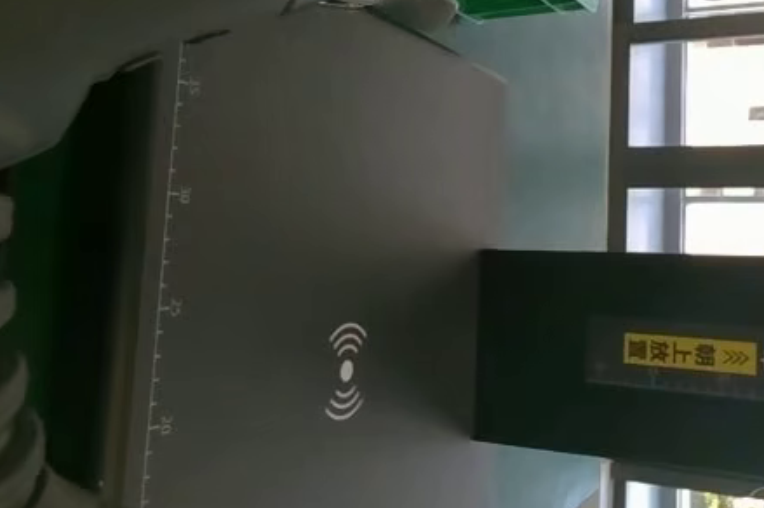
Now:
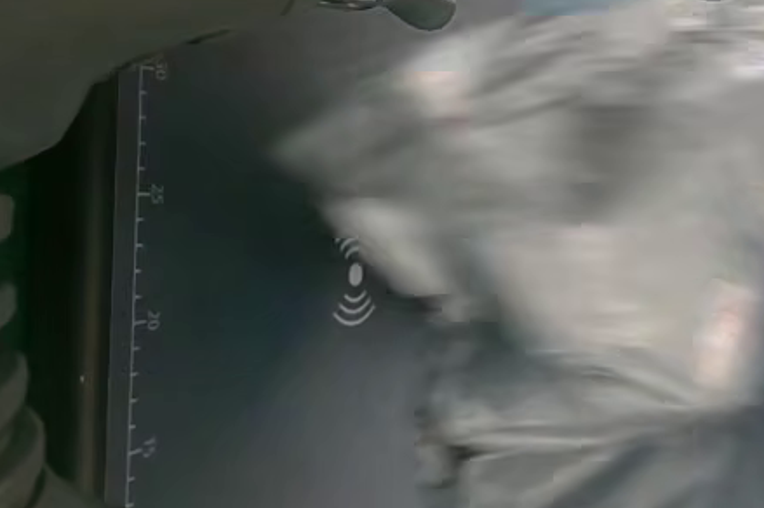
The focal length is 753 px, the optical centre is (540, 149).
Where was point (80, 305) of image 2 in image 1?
[102, 417]
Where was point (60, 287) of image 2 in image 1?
[83, 400]
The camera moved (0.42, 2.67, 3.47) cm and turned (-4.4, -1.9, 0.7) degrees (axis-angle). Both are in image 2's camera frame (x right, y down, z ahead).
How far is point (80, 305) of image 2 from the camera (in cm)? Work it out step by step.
Same point in image 1: (102, 417)
Lens distortion: small
Corrected for the turn = (102, 417) rotated by (4.4, 1.9, -0.7) degrees = (147, 354)
Parallax in x = 147 - 80 = 67 px
Pixels from centre = 147 - 540 = -393 px
Depth = (focal length × move right - pixels from centre × move ahead) / parallax = (753 × 0.42 - (-393) × 3.47) / 67 = (316.26 - (-1363.71)) / 67 = 1679.97 / 67 = 25.1 cm
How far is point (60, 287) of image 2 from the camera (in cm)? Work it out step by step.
Same point in image 1: (83, 400)
Lens distortion: small
Corrected for the turn = (83, 400) rotated by (4.4, 1.9, -0.7) degrees = (129, 338)
Parallax in x = 129 - 60 = 69 px
Pixels from centre = 129 - 540 = -411 px
Depth = (focal length × move right - pixels from centre × move ahead) / parallax = (753 × 0.42 - (-411) × 3.47) / 69 = (316.26 - (-1426.17)) / 69 = 1742.43 / 69 = 25.3 cm
